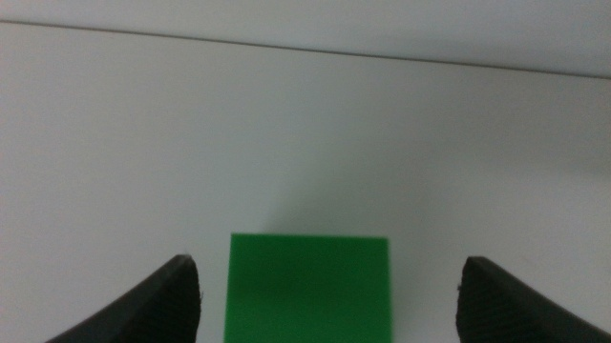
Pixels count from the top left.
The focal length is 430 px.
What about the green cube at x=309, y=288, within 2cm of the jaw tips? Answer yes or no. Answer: No
